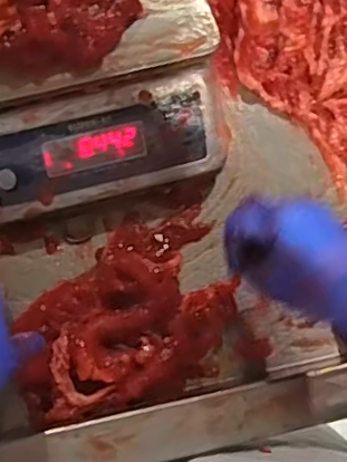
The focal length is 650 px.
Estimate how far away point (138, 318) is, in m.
0.52
